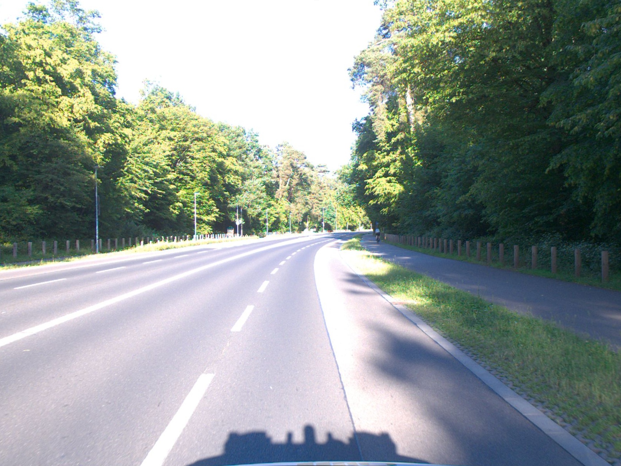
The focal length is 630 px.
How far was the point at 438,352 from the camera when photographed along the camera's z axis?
8.22 metres

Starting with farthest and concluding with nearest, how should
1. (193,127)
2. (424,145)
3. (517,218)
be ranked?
(193,127)
(424,145)
(517,218)

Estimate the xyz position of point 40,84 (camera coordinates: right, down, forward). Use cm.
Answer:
(-1712, -898, 3971)

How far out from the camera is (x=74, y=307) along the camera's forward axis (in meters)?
12.4

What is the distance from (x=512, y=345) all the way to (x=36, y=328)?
7.01 meters

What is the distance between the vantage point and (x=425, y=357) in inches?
308

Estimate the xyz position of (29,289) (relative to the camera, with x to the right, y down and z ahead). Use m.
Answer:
(-7.15, 1.37, 15.99)

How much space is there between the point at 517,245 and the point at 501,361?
16.4 meters

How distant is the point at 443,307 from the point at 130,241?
1613 inches

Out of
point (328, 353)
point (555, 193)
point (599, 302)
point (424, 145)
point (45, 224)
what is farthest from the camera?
point (424, 145)

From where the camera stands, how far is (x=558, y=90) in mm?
17626

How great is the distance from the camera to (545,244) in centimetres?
2316

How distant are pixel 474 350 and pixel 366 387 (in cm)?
262

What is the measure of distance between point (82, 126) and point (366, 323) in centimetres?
3626

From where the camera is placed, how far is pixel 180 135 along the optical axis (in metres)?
76.2

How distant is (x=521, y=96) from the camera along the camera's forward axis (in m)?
22.8

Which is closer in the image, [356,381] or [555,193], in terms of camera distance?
[356,381]

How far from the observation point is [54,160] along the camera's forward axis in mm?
38849

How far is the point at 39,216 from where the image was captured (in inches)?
1399

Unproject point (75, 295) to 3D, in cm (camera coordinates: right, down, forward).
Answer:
(-535, 136, 1433)

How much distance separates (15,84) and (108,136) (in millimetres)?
6985

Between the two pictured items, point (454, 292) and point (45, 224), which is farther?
point (45, 224)

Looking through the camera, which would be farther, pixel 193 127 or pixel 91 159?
pixel 193 127
